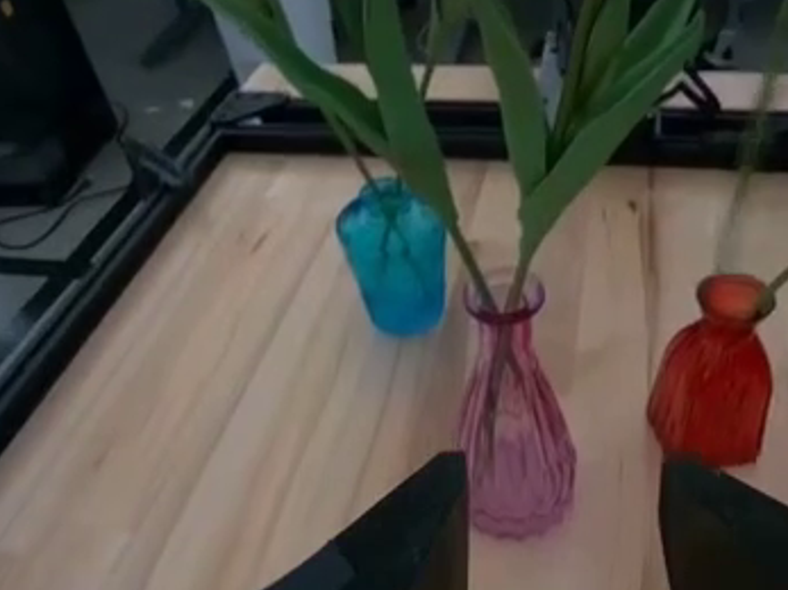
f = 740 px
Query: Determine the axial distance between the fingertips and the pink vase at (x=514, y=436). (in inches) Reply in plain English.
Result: The approach depth from the fingertips to the pink vase at (x=514, y=436) is about 9.2 inches.
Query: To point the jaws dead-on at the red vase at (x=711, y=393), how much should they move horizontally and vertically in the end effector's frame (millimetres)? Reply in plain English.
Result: The in-plane displacement from the gripper axis to the red vase at (x=711, y=393) amounts to 94 millimetres to the right and 88 millimetres down.
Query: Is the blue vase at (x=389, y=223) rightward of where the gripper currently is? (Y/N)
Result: N.
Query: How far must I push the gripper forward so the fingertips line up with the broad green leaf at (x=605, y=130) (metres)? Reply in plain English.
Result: The fingertips would draw level with the broad green leaf at (x=605, y=130) after a forward move of 0.134 metres.
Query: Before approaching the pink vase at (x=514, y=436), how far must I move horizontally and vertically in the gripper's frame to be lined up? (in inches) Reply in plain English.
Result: Aligning the claw with the pink vase at (x=514, y=436) in the gripper's own frame takes 0.3 inches to the left and 4.1 inches down.
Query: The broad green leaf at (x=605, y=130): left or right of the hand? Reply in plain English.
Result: Compared with the jaws, the broad green leaf at (x=605, y=130) is off to the right.
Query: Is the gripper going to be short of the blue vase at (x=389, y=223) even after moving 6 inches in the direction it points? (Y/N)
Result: Y.
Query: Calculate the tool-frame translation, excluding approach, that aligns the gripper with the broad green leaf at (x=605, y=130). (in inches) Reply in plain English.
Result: The alignment correction needed for the broad green leaf at (x=605, y=130) in the gripper's own frame is 0.7 inches to the right and 1.8 inches up.
